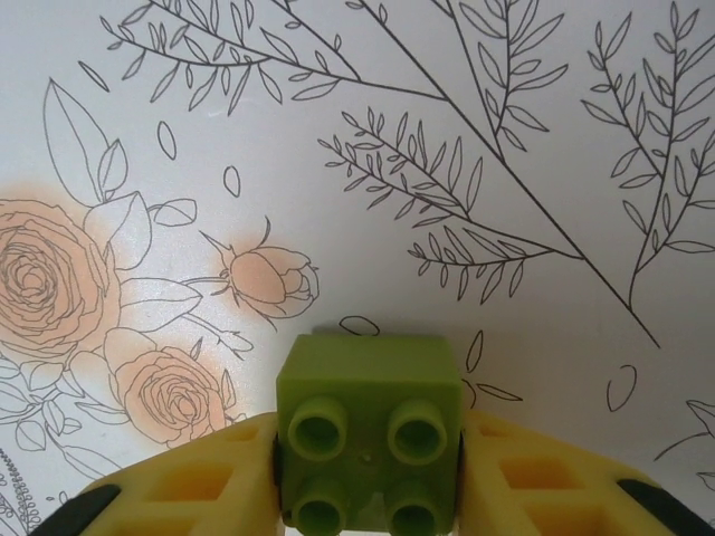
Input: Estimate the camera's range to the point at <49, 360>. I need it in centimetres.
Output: 10.4 centimetres
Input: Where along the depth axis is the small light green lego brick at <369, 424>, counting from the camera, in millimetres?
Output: 76 millimetres
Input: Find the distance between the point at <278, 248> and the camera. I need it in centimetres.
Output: 9.1 centimetres
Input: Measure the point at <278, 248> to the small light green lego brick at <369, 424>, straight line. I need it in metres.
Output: 0.039 metres
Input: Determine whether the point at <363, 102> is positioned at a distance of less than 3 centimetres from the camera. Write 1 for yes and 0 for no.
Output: 0
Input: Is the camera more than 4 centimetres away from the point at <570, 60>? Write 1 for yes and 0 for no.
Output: 1
